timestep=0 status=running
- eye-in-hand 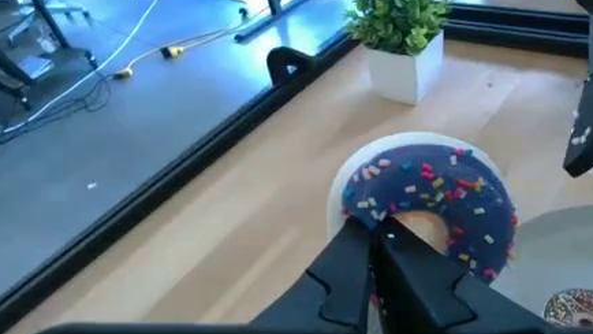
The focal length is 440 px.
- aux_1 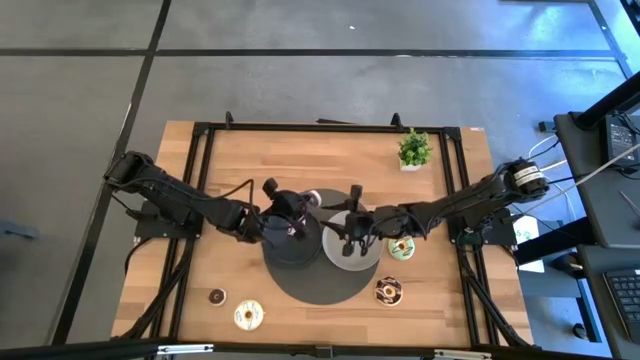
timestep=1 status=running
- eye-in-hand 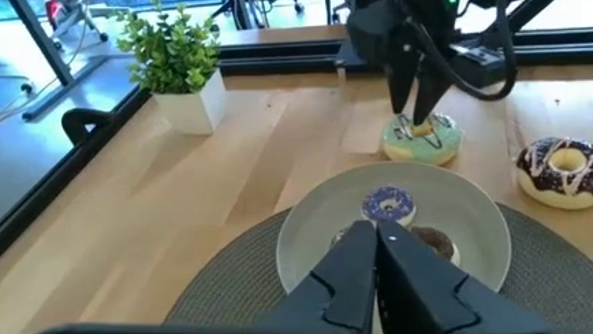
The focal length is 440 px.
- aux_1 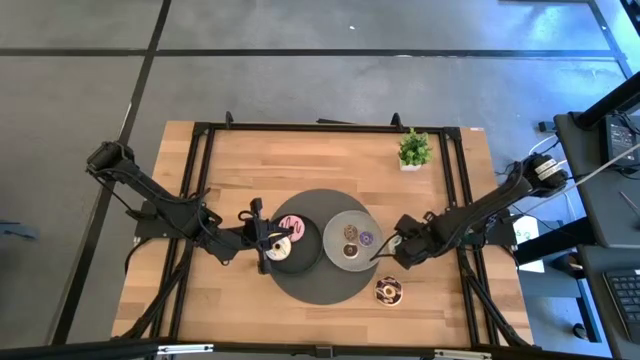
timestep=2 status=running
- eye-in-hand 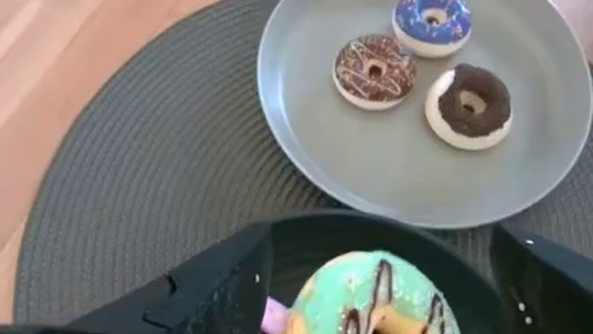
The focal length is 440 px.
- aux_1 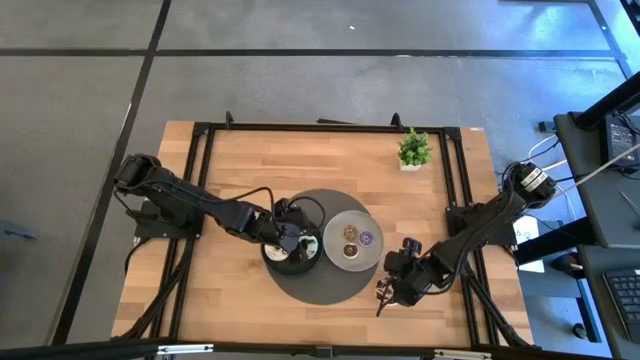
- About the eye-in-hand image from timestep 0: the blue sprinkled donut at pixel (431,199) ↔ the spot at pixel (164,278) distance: 0.345 meters
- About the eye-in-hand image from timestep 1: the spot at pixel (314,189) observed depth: 0.443 meters
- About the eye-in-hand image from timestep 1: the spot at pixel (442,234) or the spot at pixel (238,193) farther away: the spot at pixel (238,193)
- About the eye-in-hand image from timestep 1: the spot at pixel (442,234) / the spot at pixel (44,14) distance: 5.007 meters
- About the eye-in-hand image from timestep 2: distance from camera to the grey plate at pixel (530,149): 0.250 meters
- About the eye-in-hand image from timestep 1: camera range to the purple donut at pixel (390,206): 0.411 meters
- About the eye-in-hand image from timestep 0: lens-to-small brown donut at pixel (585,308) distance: 0.267 meters
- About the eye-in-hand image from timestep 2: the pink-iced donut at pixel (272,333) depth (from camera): 0.190 meters
